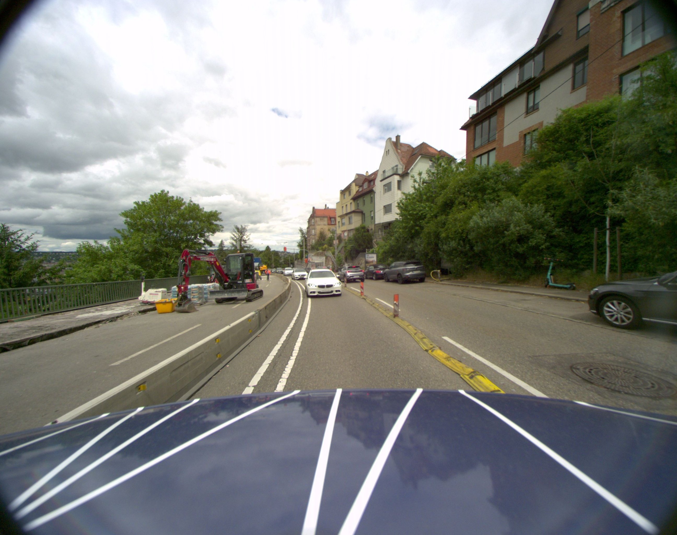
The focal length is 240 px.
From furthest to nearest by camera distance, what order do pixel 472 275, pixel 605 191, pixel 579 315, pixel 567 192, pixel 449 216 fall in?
pixel 449 216, pixel 472 275, pixel 567 192, pixel 605 191, pixel 579 315

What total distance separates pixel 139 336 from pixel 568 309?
40.0ft

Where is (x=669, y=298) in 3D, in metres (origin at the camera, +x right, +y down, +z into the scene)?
(5.53, 0.47, 3.99)

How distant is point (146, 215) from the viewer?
20.6m

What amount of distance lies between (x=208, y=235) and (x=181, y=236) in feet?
15.8

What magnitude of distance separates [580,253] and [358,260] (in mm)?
34090

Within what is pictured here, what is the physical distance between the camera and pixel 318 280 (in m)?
13.2

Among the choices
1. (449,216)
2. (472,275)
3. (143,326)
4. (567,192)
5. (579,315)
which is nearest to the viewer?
(579,315)

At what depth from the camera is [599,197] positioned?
8907 millimetres

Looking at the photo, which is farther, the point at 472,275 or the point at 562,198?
the point at 472,275

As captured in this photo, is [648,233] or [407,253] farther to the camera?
[407,253]

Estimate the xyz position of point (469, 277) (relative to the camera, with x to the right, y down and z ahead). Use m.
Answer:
(8.05, 0.46, 14.79)

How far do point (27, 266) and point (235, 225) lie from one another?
63976mm

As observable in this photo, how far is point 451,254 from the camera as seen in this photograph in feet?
52.2

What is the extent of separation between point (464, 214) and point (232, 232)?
260 ft

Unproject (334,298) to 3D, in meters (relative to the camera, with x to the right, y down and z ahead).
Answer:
(-0.26, 1.48, 12.52)

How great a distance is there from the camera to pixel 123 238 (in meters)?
21.7

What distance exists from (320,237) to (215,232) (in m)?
50.5

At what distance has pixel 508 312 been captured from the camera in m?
7.23

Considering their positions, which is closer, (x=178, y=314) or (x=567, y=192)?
(x=178, y=314)

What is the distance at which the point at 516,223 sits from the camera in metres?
9.85

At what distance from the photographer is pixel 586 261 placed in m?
9.39

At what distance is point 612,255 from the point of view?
860cm
